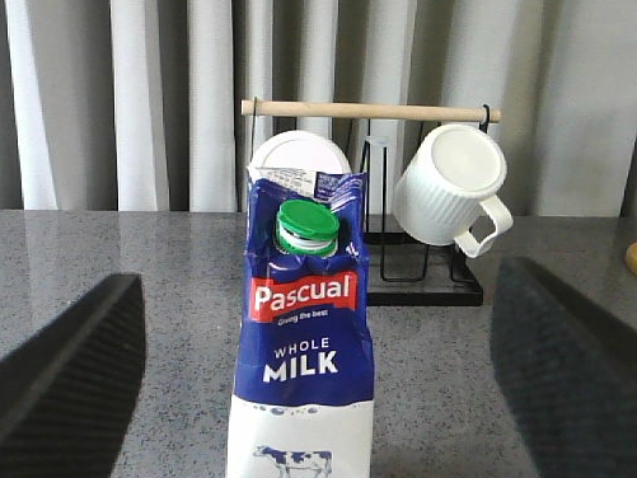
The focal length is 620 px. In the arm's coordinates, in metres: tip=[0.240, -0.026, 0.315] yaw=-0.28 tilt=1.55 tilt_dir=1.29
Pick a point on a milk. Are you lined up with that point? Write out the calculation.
Milk: at (303, 348)
Where the gripper would land if it went straight down: below the picture
Gap right in the picture ≈ 0.001 m
Gap up in the picture ≈ 0.143 m
Picture right, in the arm's axes = (cos(yaw), sin(yaw)) = (cos(-0.28), sin(-0.28)) = (0.961, -0.276)
Picture up, in the arm's axes = (-sin(yaw), cos(yaw)) = (0.276, 0.961)
Move = gap right * picture right + gap up * picture up = 0.001 * (0.961, -0.276) + 0.143 * (0.276, 0.961) = (0.040, 0.137) m
Goal = tip + move = (0.240, -0.026) + (0.040, 0.137) = (0.280, 0.111) m
Distance to move = sqrt(0.040^2 + 0.137^2) = 0.143 m
Lined up (within 0.02 m)? 0.143 >= 0.02, so no
